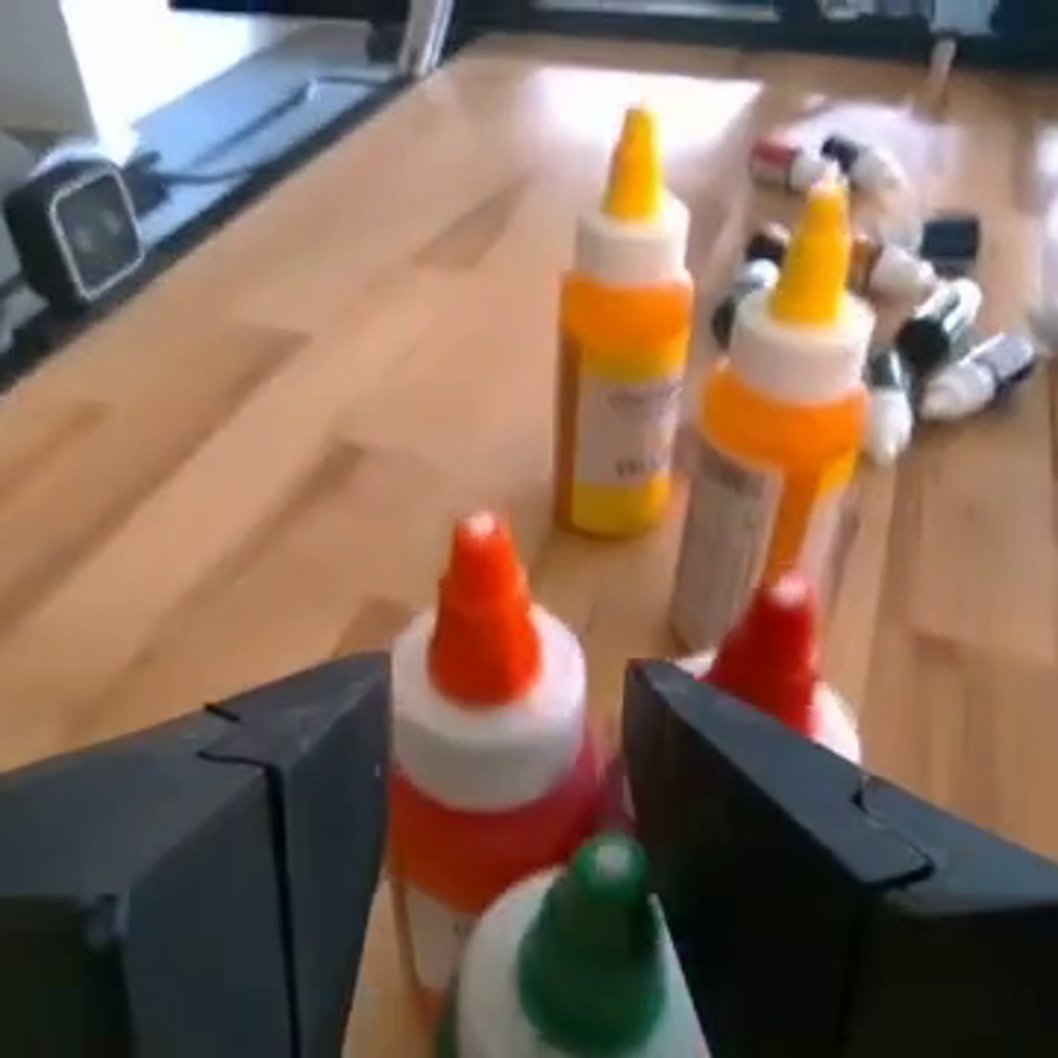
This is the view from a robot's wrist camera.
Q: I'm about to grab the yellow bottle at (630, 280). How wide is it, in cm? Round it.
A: roughly 3 cm
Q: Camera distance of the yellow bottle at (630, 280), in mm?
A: Roughly 233 mm from the viewpoint.
